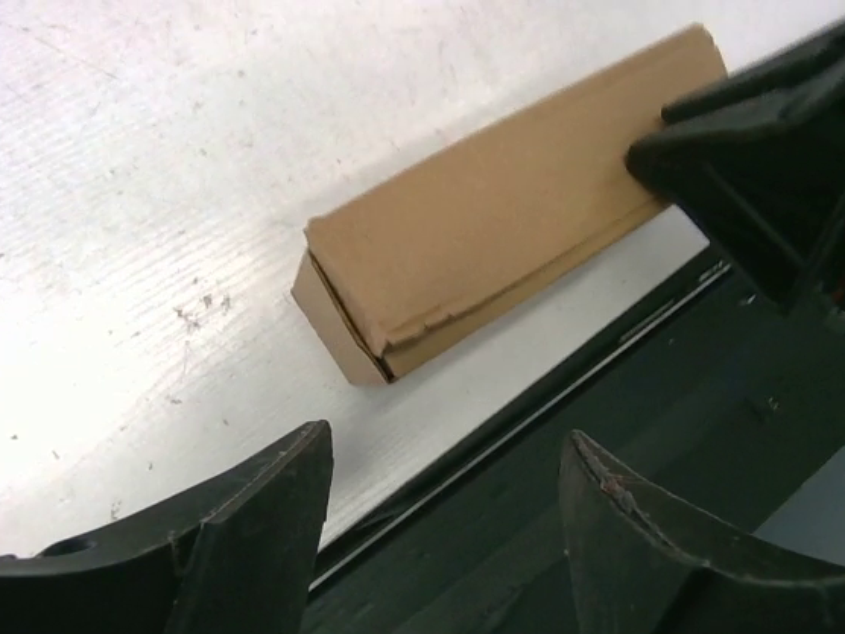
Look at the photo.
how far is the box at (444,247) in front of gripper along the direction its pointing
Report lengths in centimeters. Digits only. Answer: 6.8
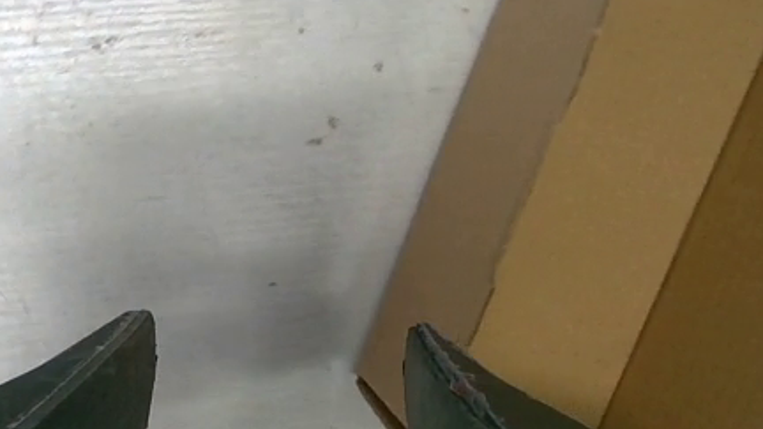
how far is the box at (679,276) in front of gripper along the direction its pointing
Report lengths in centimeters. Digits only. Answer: 5.2
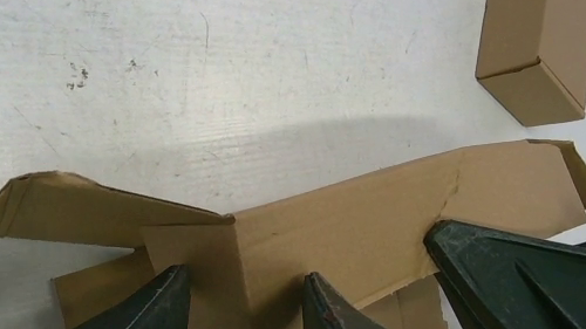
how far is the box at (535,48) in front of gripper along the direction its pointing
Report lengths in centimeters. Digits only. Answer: 25.3
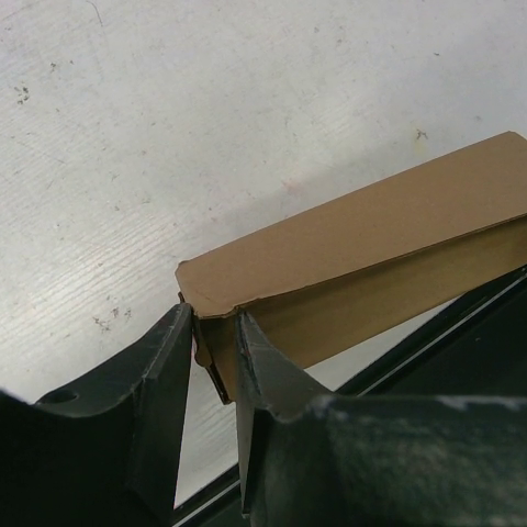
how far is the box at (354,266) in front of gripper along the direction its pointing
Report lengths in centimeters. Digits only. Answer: 2.7
